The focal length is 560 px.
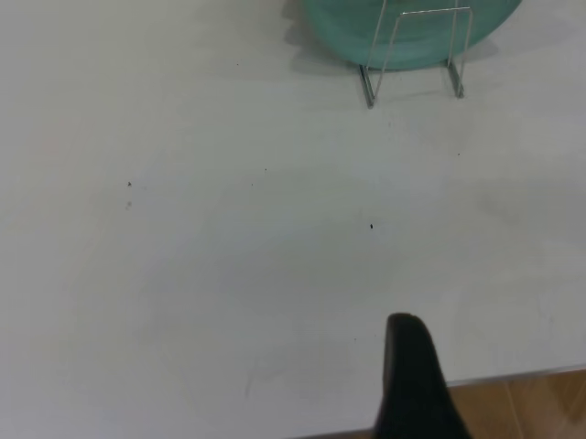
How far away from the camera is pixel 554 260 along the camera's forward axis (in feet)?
1.487

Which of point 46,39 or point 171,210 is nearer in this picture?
point 171,210

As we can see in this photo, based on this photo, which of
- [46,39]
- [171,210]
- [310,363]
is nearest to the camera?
[310,363]

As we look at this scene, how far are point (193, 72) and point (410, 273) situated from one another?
0.292 meters

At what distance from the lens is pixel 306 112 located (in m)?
0.531

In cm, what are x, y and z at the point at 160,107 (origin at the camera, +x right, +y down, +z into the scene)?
(-13.3, -11.4, 54.0)

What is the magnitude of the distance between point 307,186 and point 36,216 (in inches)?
9.34

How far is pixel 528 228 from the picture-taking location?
1.531 ft

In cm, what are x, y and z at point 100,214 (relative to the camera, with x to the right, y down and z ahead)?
(-17.3, -1.0, 49.1)

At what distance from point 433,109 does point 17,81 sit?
0.406 metres

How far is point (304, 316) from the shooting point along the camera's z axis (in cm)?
44.1

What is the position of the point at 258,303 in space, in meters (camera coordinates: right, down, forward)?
(-0.032, 0.062, 0.448)

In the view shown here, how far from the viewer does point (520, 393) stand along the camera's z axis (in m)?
0.444

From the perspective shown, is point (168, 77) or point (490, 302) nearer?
point (490, 302)

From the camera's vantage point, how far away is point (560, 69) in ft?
1.769

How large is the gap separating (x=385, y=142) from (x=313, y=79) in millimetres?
100

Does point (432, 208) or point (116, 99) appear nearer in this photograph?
point (432, 208)

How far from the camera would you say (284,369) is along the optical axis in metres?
0.424

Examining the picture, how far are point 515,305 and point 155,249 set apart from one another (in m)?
0.294

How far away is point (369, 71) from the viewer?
0.549 meters

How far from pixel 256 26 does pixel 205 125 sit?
0.433ft

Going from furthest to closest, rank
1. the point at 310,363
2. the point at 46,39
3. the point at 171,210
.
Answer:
the point at 46,39, the point at 171,210, the point at 310,363

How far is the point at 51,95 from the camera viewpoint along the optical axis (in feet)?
1.810
